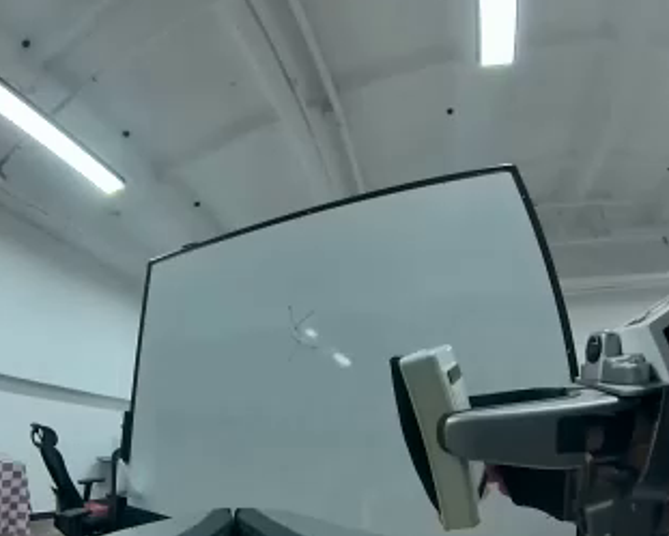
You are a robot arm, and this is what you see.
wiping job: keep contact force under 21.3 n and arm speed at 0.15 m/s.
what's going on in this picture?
a tilted, upward view of a room with a big whiteboard that has a few faint marks on it, a grey mechanical arm with a beige and black block at its end, and lights on a white ceiling.
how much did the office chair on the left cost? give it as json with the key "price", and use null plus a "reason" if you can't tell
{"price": null, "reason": "can't tell the price from a photo"}
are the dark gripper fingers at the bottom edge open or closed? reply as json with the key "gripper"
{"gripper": "closed"}
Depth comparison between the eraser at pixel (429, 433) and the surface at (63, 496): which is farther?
the surface at (63, 496)
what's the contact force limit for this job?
the contact force should stay under 21.3 n.
